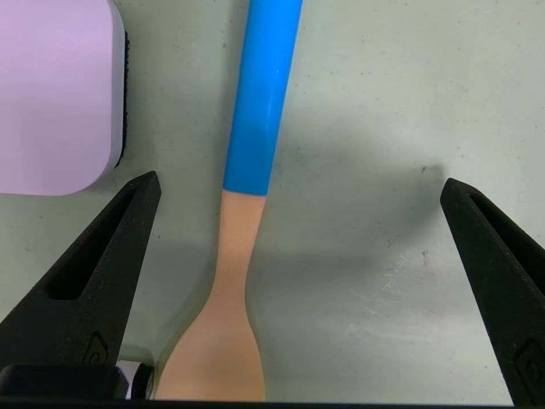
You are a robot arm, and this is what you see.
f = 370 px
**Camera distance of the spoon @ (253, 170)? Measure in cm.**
12.0

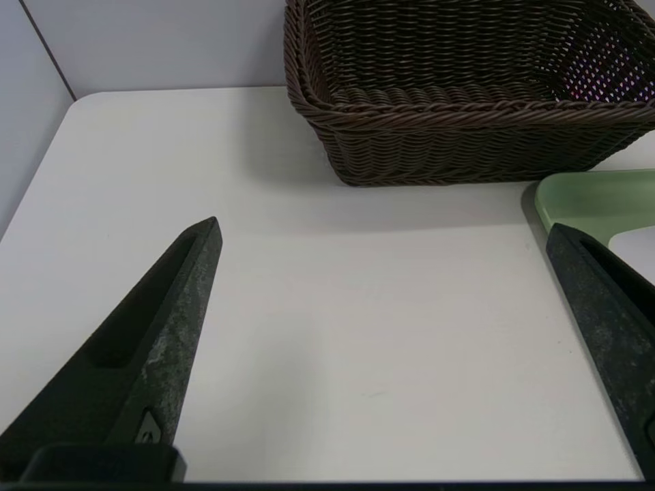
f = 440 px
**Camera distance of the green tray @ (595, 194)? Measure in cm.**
36.5

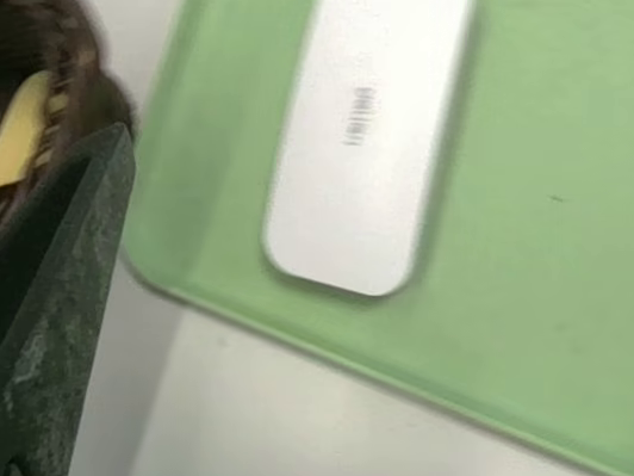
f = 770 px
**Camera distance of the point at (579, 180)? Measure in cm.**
28.9

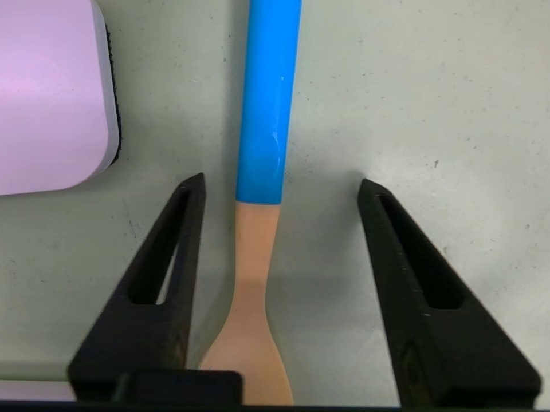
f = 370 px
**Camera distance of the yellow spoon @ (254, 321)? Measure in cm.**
13.4

